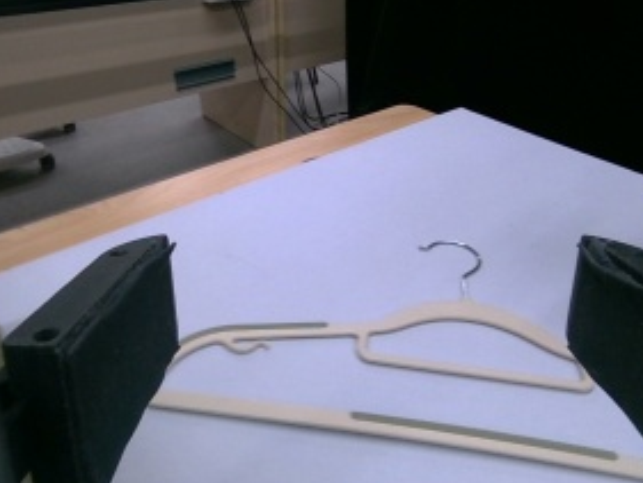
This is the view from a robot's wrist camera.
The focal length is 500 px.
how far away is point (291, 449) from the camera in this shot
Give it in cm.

28.1 centimetres or so.

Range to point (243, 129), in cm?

Point (243, 129) sits about 201.8 centimetres away.

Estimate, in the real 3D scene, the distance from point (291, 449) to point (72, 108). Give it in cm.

Around 137.3 centimetres, point to point.

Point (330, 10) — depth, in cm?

About 173.9 centimetres.

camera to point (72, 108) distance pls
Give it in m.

1.371 metres, roughly.

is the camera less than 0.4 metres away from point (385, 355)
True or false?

true

